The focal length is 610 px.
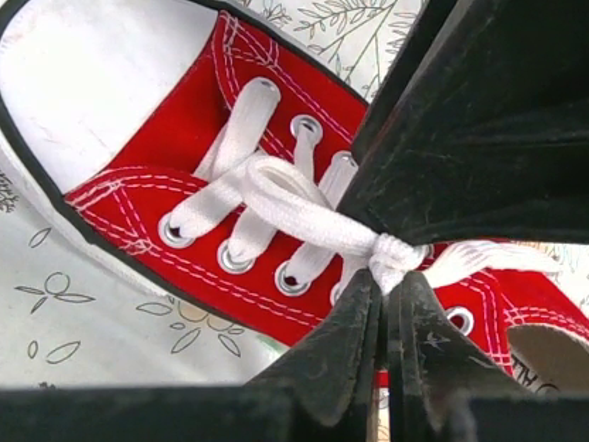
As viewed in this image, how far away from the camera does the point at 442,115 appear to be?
0.11m

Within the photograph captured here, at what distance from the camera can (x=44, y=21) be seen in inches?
6.33

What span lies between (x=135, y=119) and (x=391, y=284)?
0.08 meters

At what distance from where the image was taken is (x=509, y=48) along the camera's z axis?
0.327ft

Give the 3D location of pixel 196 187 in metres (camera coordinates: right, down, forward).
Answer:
(-0.025, -0.009, 0.166)

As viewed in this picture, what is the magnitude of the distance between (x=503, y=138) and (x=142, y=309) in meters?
0.14

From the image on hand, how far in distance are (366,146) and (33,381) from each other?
0.403 ft

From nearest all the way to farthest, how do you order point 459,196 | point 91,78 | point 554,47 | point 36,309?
point 554,47, point 459,196, point 91,78, point 36,309

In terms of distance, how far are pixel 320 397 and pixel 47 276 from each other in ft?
0.49

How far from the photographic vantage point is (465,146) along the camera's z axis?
0.375ft

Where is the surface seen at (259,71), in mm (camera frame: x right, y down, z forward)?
(-9, -43, 180)

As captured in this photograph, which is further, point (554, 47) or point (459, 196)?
point (459, 196)

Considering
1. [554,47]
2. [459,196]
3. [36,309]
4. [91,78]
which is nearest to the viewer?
[554,47]

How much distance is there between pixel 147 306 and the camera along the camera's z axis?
20.7 centimetres

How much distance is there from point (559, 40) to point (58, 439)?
0.09m

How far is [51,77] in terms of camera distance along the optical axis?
16.1 centimetres

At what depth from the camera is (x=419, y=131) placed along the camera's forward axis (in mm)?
114

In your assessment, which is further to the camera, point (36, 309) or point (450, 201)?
point (36, 309)

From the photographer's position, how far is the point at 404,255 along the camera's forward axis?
13.3cm

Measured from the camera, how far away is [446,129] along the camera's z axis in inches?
4.46

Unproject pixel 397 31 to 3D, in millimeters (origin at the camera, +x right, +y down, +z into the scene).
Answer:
(41, -75, 238)

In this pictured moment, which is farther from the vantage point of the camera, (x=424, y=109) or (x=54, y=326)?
(x=54, y=326)

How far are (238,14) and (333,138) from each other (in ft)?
0.15
